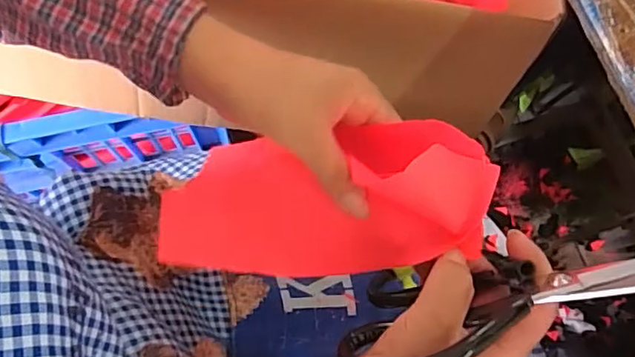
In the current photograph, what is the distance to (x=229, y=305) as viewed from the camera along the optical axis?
0.473m

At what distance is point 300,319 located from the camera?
1.552 ft

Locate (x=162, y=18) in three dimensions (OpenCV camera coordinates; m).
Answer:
(-0.086, -0.089, 0.306)

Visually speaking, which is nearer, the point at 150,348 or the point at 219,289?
the point at 150,348

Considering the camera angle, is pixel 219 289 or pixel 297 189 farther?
pixel 219 289

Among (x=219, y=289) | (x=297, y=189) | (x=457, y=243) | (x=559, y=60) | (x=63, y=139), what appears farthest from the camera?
(x=559, y=60)

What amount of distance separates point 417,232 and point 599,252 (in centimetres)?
89.5

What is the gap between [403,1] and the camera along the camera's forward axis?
42.9 cm

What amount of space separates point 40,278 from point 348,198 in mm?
169

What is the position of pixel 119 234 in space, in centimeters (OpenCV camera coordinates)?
(-16.0, 4.5, 44.6)

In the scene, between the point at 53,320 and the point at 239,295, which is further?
the point at 239,295

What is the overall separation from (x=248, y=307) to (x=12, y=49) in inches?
11.87

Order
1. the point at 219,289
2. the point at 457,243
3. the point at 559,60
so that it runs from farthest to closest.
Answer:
the point at 559,60
the point at 219,289
the point at 457,243

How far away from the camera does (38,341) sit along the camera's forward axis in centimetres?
23.4

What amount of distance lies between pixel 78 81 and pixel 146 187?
0.437 feet

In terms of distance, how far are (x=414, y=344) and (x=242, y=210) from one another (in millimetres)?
136

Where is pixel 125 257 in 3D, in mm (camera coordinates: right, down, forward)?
(-152, 63, 438)

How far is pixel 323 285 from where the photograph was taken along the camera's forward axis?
1.508 ft

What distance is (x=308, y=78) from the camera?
310 millimetres

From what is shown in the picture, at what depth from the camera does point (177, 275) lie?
1.533ft

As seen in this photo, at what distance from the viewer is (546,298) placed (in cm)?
28.1

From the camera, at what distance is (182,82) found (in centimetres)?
32.8

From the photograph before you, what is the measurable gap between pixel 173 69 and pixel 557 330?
969mm
